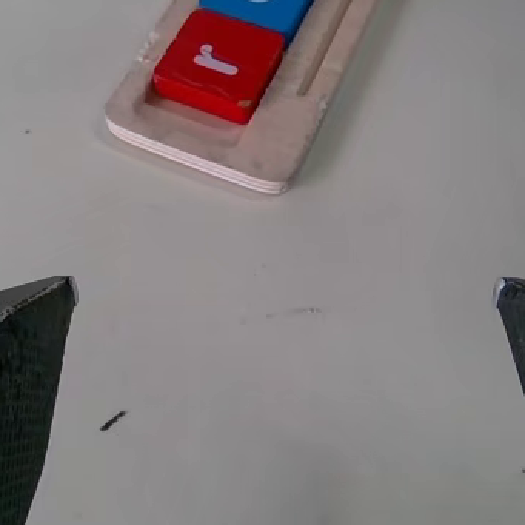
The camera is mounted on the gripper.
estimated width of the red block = 3.2 centimeters
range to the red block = 18.0 centimeters
